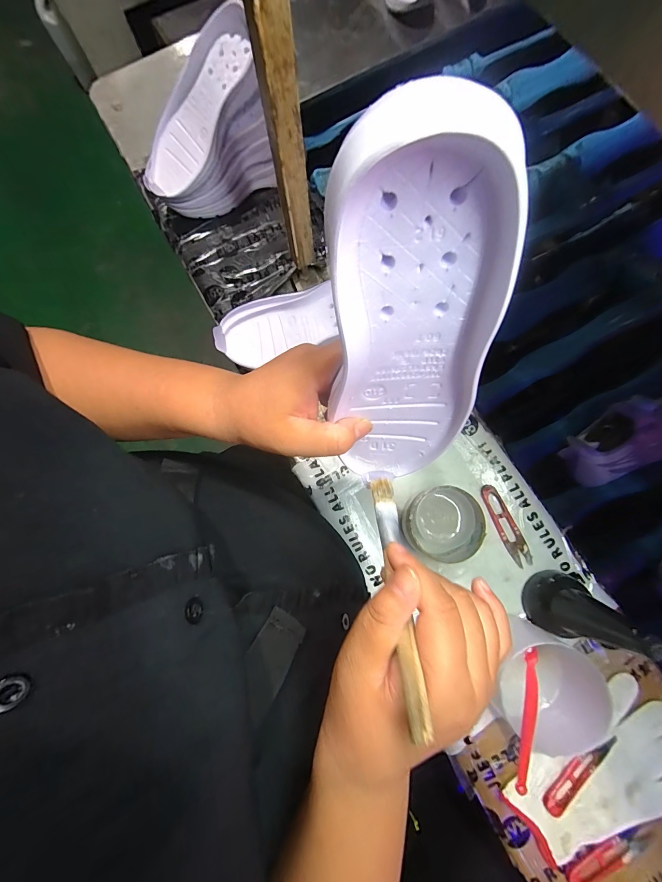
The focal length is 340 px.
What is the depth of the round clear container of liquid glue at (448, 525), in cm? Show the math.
Endpoints: (401, 525), (486, 525)
Real size ≈ 9.9 cm
Apparent size = 486 − 401 = 85 px
Depth = focal length × real size / apparent size = 340 × 9.9 / 85 = 39.6 cm
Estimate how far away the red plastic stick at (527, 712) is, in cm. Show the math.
Endpoints: (533, 647), (524, 795)
Real size ≈ 14.0 cm
Apparent size = √((533 − 524)² + (795 − 647)²) = 148 px
Depth = focal length × real size / apparent size = 340 × 14.0 / 148 = 32.2 cm
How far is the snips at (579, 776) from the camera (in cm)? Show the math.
Endpoints: (611, 740), (553, 817)
Real size ≈ 10.2 cm
Apparent size = √((611 − 553)² + (817 − 740)²) = 96 px
Depth = focal length × real size / apparent size = 340 × 10.2 / 96 = 36.1 cm
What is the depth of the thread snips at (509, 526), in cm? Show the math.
Endpoints: (483, 485), (527, 565)
Real size ≈ 11.1 cm
Apparent size = √((527 − 483)² + (565 − 485)²) = 91 px
Depth = focal length × real size / apparent size = 340 × 11.1 / 91 = 41.5 cm
